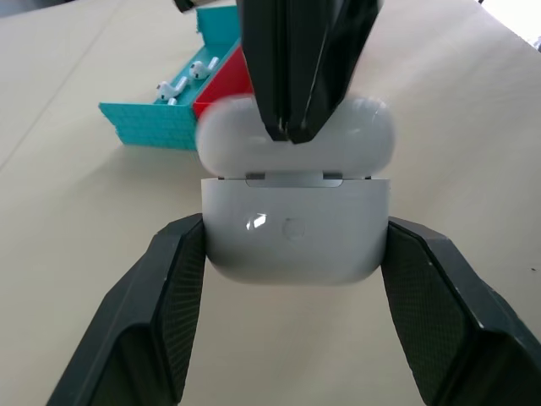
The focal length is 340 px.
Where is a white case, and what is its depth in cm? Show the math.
Position in the image: (294, 232)
Edge pixels: (202, 190), (388, 191)
Size in the image = √((388 − 202)² + (191 − 190)²) = 186 px
Actual size ≈ 4.9 cm
Depth = focal length × actual size ÷ size in the image = 340 × 4.9 ÷ 186 = 9.0 cm
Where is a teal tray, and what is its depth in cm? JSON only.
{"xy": [173, 117], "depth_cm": 23.5}
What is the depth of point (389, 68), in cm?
26.8
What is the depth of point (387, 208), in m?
0.089
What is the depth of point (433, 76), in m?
0.249
